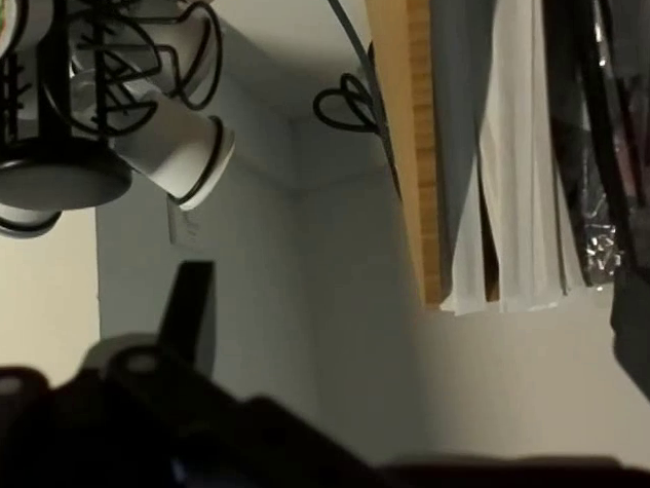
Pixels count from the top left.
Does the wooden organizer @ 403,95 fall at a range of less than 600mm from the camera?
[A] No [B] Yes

B

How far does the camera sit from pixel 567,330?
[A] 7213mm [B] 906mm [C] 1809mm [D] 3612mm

B

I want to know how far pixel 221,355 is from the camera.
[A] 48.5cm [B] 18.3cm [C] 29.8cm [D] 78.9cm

D

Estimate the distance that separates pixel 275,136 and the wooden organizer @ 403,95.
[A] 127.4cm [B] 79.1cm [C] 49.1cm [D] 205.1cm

B

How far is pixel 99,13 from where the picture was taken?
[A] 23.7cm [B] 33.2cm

B

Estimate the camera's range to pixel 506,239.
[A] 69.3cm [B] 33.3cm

B

